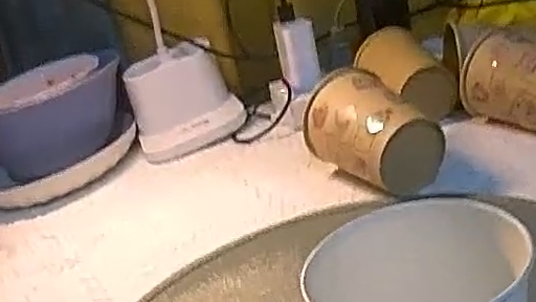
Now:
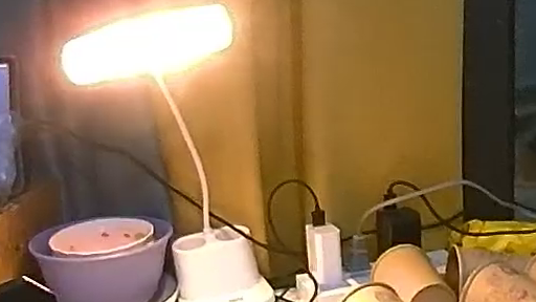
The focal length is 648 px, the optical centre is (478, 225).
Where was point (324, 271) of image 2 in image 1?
[297, 72]
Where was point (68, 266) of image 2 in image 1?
[6, 121]
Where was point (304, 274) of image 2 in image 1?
[277, 81]
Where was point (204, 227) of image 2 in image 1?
[158, 47]
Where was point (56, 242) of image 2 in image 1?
out of view
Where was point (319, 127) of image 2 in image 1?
out of view
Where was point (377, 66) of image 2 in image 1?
out of view
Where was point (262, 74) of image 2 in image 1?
out of view
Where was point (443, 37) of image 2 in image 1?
out of view
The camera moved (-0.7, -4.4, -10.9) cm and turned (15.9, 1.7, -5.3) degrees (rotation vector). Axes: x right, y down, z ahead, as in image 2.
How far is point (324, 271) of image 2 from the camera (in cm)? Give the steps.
In image 1: (297, 72)
Lens distortion: too large to triangulate
Estimated depth ~ 66.5 cm
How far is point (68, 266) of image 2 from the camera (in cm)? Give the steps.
In image 1: (6, 121)
Lens distortion: too large to triangulate
Estimated depth ~ 54.3 cm
